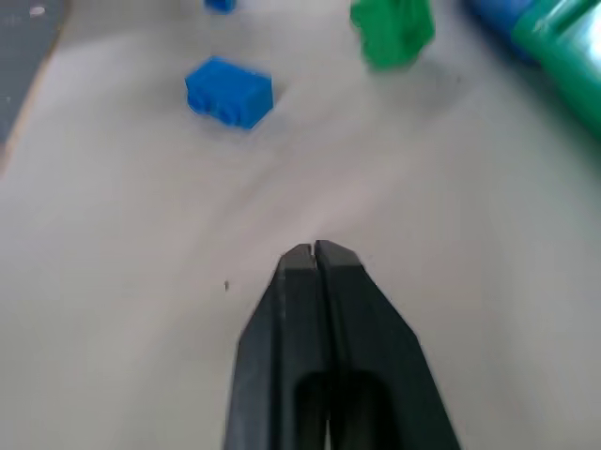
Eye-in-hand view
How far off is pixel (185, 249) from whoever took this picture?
12.5 cm.
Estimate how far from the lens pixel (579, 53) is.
12.9 cm.
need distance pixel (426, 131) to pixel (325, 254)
9.7 cm.
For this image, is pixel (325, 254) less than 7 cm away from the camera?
No.
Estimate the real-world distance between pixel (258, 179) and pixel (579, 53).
12.2 cm.
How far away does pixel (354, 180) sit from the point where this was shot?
13.9 cm.
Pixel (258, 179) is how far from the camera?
14.3 cm.
